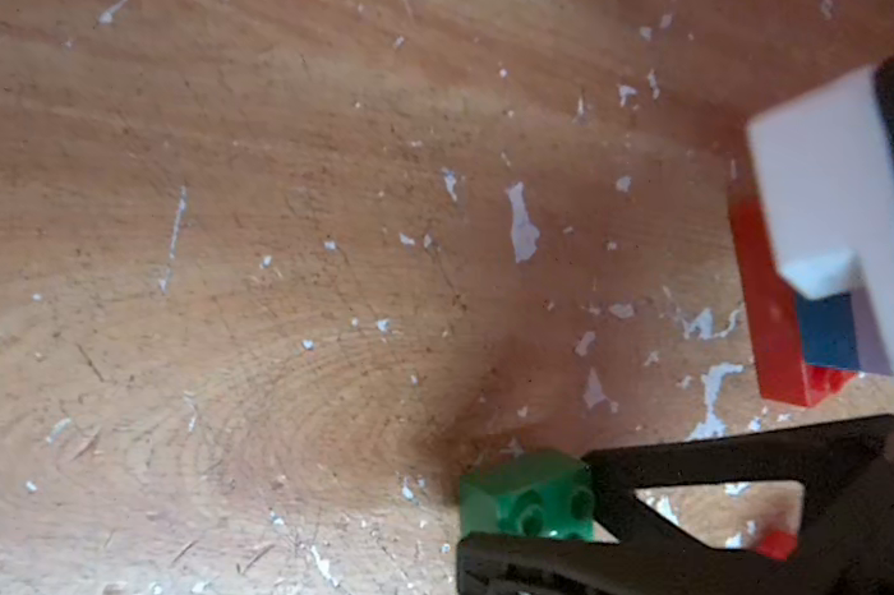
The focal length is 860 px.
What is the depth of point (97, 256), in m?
0.177
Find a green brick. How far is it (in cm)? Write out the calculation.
Pixel: (530, 494)
Opposite edges: (460, 489), (592, 495)
Apparent size = √((592 - 460)² + (495 - 489)²) = 132 px
True size ≈ 3.6 cm
Distance from the camera = focal length × true size / apparent size = 860 × 3.6 / 132 = 23.5 cm
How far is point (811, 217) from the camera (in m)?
0.129
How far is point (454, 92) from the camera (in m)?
0.213
